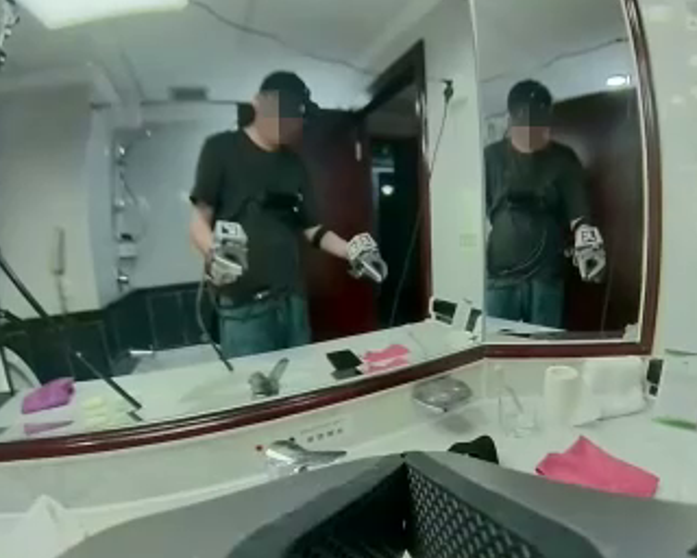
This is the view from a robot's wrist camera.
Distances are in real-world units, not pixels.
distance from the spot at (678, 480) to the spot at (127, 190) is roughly 282.6 centimetres
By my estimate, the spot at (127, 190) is 206.1 centimetres from the camera.
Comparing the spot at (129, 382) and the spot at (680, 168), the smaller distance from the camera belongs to the spot at (680, 168).
